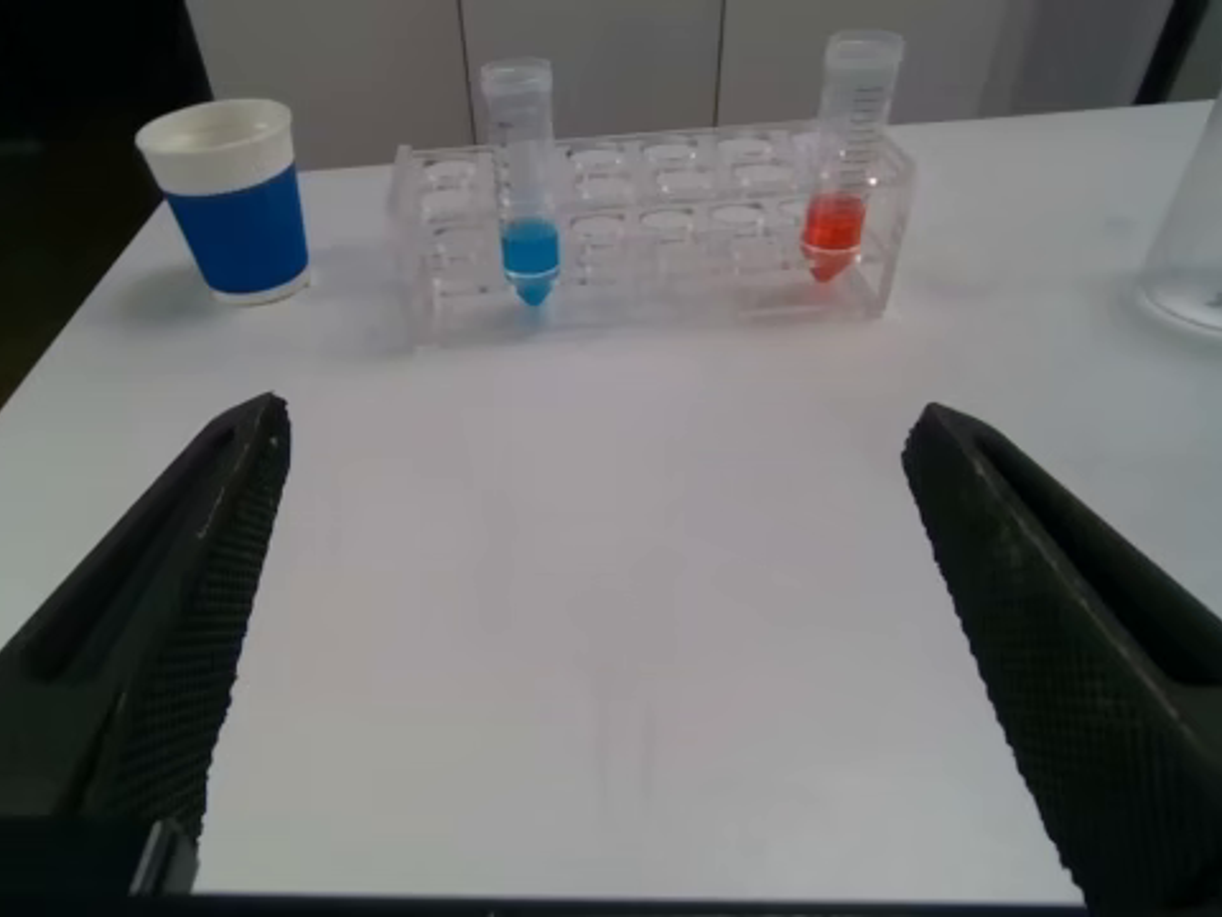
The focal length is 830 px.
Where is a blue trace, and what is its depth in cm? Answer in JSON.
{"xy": [530, 250], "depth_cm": 39.4}
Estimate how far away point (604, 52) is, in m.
1.273
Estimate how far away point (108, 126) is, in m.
2.935
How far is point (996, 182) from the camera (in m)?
0.508
